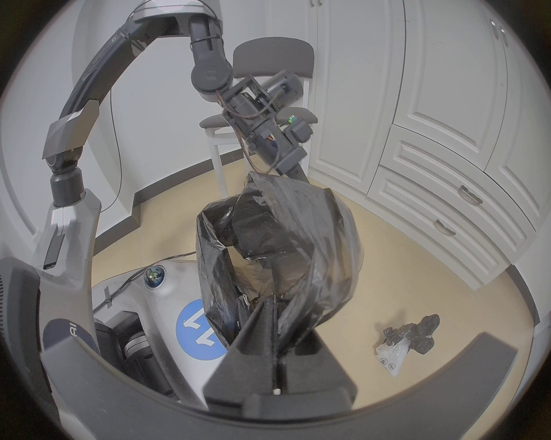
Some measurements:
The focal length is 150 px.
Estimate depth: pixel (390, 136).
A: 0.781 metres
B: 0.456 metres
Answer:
B: 0.456 metres
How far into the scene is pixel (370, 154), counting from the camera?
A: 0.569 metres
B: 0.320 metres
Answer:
A: 0.569 metres
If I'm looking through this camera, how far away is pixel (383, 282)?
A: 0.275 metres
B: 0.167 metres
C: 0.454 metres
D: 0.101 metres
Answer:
C: 0.454 metres
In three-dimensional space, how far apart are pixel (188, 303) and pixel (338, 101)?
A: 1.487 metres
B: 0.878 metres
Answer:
B: 0.878 metres
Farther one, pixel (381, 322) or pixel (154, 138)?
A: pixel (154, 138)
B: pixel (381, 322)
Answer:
A: pixel (154, 138)
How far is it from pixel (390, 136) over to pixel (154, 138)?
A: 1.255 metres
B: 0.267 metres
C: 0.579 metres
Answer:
A: 1.255 metres
